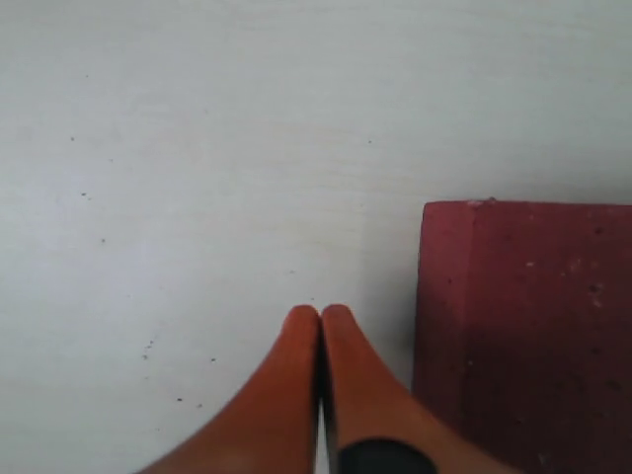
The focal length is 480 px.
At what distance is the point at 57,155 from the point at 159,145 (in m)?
0.035

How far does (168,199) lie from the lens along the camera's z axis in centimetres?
17.3

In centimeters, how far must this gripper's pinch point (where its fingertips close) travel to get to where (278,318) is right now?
5.6

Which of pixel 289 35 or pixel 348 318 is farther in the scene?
pixel 289 35

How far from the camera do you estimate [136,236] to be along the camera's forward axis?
0.172 meters

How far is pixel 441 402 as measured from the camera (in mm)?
143

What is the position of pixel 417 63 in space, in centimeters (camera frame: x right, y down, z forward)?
(3.7, -5.5, 17.6)

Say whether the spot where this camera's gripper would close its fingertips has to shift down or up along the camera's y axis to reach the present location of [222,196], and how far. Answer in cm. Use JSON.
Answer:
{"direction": "up", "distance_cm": 3.9}

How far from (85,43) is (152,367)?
0.116 meters

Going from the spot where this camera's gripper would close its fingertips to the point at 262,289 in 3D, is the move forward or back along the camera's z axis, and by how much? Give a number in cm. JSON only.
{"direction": "forward", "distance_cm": 5.4}

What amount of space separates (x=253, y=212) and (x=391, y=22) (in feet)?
0.278

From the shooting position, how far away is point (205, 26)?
0.174 meters

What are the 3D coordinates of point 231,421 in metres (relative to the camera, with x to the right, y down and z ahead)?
(-0.012, 0.030, 0.071)

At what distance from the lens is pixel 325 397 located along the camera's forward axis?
10.1 centimetres

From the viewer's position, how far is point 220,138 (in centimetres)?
17.3

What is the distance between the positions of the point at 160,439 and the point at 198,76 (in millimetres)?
129

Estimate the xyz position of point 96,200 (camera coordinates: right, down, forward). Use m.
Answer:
(-0.077, -0.005, 0.172)

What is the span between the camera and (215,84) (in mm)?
174

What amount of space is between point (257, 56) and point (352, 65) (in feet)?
0.112

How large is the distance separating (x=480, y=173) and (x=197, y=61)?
10.9 cm

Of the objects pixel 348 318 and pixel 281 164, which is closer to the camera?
pixel 348 318

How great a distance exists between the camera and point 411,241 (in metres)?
0.176

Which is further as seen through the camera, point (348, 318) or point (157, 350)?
point (157, 350)

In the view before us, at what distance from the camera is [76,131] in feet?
0.564

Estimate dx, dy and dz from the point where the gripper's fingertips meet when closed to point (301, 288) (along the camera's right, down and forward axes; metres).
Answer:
(-0.006, -0.005, 0.054)
